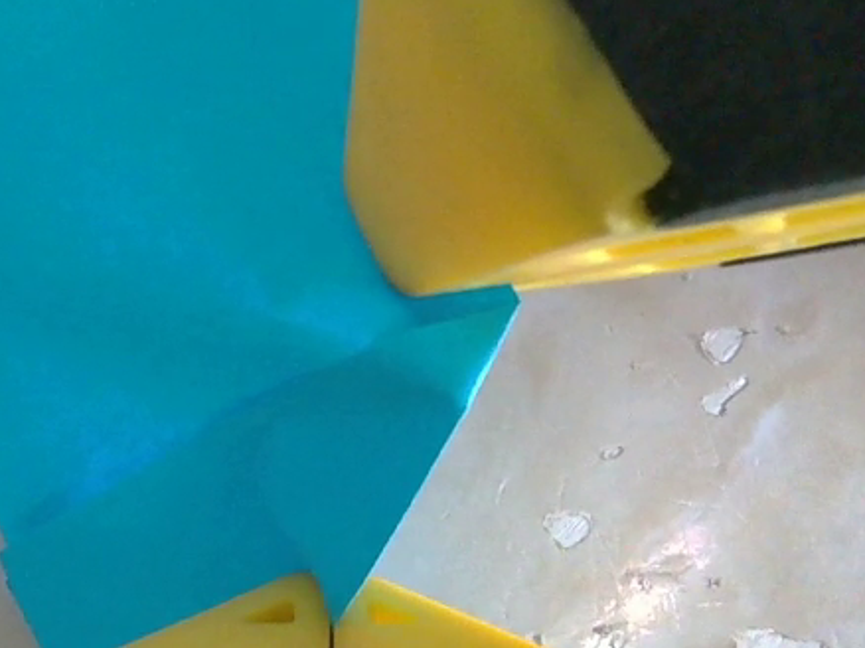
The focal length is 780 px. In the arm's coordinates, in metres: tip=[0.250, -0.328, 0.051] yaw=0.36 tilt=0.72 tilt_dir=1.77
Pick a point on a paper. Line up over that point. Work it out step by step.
Paper: at (338, 599)
Where the gripper would land: (302, 592)
Error right in the image ~ -0.001 m
Error up in the image ~ 0.003 m
Image right, in the arm's axes = (cos(yaw), sin(yaw)) = (cos(0.36), sin(0.36)) = (0.936, 0.352)
Image up, in the arm's axes = (-sin(yaw), cos(yaw)) = (-0.352, 0.936)
Move = error right * image right + error up * image up = -0.001 * (0.936, 0.352) + 0.003 * (-0.352, 0.936) = (-0.002, 0.002) m
Target = tip + move = (0.250, -0.328) + (-0.002, 0.002) = (0.248, -0.326) m
Distance to move = sqrt((-0.002)**2 + 0.002**2) = 0.003 m
Lined up to begin with (within 0.02 m)? 0.003 < 0.02, so yes
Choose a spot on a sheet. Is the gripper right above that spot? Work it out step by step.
Sheet: at (105, 186)
Where the gripper would land: (302, 592)
Error right in the image ~ -0.037 m
Error up in the image ~ 0.069 m
Image right, in the arm's axes = (cos(yaw), sin(yaw)) = (cos(0.36), sin(0.36)) = (0.936, 0.352)
Image up, in the arm's axes = (-sin(yaw), cos(yaw)) = (-0.352, 0.936)
Move = error right * image right + error up * image up = -0.037 * (0.936, 0.352) + 0.069 * (-0.352, 0.936) = (-0.059, 0.052) m
Target = tip + move = (0.250, -0.328) + (-0.059, 0.052) = (0.191, -0.276) m
Distance to move = sqrt((-0.059)**2 + 0.052**2) = 0.079 m
Lined up (within 0.02 m)? 0.079 >= 0.02, so no
